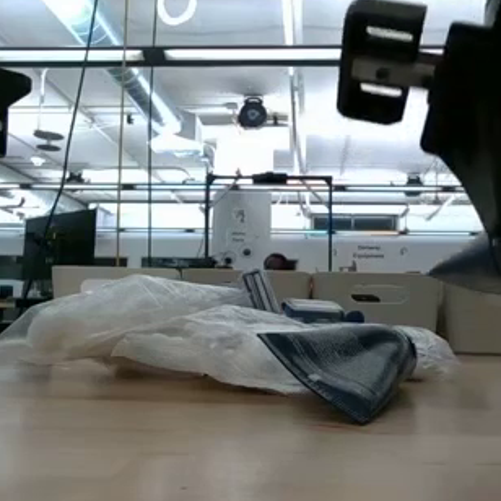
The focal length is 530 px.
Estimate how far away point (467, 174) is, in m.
0.22
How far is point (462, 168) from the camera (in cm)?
22.5
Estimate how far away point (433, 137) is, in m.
0.24
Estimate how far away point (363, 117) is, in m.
0.26
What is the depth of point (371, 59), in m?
0.24
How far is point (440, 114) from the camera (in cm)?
23.5
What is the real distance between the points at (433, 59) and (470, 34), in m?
0.02
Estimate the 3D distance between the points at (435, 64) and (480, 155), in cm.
5.3
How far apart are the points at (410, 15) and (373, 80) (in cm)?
3.7
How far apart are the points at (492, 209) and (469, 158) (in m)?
0.04
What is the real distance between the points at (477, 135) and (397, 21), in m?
0.06
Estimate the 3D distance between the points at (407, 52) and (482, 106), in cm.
5.5
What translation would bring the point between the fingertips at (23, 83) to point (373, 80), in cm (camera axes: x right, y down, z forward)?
22.9, 4.2, -13.1
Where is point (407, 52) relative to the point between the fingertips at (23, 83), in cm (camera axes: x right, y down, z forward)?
24.4, 3.0, -13.4
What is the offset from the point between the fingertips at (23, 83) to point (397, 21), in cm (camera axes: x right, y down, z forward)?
23.4, 2.8, -16.1
